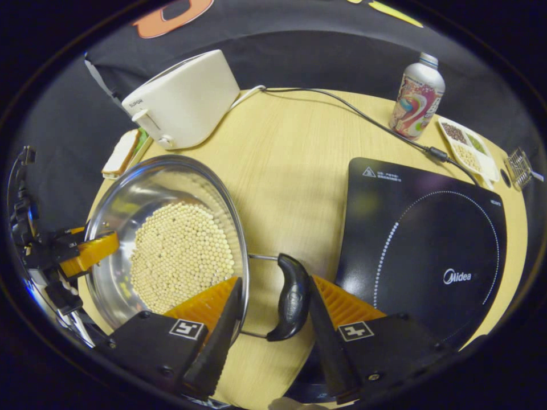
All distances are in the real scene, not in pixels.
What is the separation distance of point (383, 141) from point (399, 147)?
3.0 cm

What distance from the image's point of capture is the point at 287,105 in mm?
330

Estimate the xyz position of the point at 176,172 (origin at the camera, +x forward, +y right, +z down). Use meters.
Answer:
(0.189, -0.111, -0.042)

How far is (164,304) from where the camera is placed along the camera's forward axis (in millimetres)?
168

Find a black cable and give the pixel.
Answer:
(370, 120)

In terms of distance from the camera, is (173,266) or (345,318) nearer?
(345,318)

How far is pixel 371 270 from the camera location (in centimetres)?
13.3

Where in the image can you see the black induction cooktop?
(433, 245)

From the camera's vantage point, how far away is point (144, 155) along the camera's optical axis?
331 millimetres

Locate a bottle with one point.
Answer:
(416,97)

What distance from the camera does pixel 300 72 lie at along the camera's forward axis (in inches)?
14.01

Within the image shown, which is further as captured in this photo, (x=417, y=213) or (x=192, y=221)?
(x=192, y=221)

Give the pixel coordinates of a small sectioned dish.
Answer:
[465, 151]

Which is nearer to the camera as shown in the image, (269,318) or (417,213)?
(417,213)

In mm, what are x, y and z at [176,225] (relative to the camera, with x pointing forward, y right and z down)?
(214, -124, 30)

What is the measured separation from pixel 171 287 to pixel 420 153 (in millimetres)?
431

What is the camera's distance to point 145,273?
19.2cm

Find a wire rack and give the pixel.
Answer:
[519,165]

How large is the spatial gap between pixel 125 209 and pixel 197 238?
0.410ft

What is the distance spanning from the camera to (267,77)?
38.9 centimetres

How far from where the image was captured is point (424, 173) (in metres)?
0.155

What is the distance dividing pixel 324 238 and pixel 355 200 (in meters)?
0.064

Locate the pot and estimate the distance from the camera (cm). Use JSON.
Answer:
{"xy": [138, 193], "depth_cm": 20.0}
